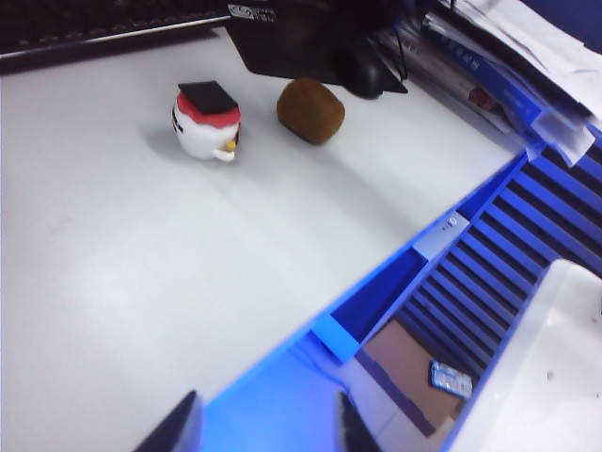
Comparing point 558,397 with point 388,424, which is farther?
point 388,424

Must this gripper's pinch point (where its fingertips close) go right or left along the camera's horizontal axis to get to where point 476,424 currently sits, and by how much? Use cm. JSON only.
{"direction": "right", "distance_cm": 11.2}

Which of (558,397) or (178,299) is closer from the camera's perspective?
(178,299)

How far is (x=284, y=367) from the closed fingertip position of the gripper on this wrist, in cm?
110.0

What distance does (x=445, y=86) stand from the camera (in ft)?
2.216

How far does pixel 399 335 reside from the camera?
1.298m

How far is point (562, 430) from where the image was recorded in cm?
28.3

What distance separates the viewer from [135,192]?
1.035ft

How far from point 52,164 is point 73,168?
14mm

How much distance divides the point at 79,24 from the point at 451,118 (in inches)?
18.55

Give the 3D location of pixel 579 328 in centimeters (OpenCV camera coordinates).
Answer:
(22.6, 8.4, 35.7)

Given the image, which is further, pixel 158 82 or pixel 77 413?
pixel 158 82

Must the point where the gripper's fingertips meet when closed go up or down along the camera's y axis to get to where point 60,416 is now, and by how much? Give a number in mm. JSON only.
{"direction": "down", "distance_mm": 52}

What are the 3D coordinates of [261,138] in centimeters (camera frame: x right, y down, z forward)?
(-4.6, -8.7, 42.0)

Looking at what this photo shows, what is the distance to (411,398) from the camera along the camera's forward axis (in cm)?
116.1

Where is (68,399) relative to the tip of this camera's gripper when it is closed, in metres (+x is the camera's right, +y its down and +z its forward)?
(-0.108, 0.046, 0.115)

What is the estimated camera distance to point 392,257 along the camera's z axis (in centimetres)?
37.1

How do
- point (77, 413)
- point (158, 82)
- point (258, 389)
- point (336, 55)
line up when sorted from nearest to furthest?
point (77, 413) → point (158, 82) → point (336, 55) → point (258, 389)

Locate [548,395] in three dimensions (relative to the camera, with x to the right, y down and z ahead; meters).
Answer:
(0.167, 0.118, 0.299)

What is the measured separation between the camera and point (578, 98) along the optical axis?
54.2 centimetres

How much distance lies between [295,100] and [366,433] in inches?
15.00

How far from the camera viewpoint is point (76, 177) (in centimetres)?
30.6

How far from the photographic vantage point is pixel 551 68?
1.867 ft

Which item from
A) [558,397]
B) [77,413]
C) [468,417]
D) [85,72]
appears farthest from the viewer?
[85,72]

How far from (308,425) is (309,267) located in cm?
86.0

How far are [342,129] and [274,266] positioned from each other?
0.233m

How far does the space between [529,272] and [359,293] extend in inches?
16.07
